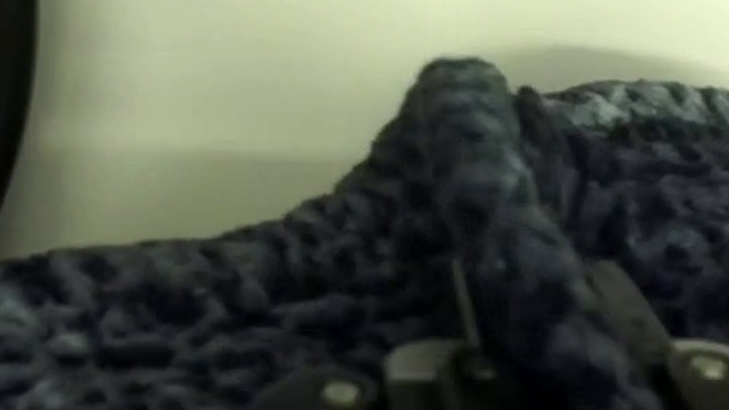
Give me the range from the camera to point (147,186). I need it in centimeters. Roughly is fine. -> roughly 25 centimeters
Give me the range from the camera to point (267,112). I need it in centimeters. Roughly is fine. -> roughly 26 centimeters
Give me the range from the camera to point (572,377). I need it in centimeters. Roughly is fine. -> roughly 12 centimeters
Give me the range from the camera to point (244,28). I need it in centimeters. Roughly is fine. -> roughly 26 centimeters
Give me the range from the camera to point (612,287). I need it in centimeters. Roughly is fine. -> roughly 15 centimeters
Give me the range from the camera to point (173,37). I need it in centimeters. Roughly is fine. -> roughly 25 centimeters
